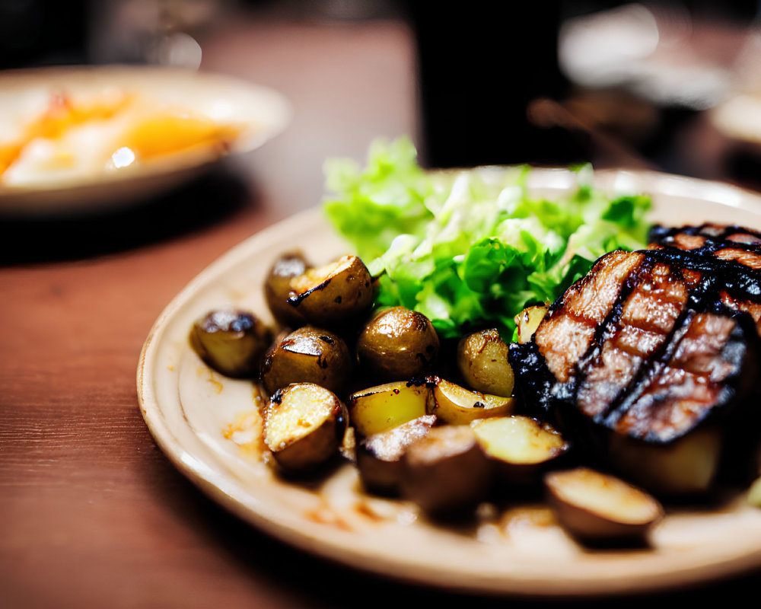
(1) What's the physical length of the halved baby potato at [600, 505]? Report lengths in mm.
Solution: ~36 millimeters
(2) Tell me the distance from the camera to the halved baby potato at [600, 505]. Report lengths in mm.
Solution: ~291 millimeters
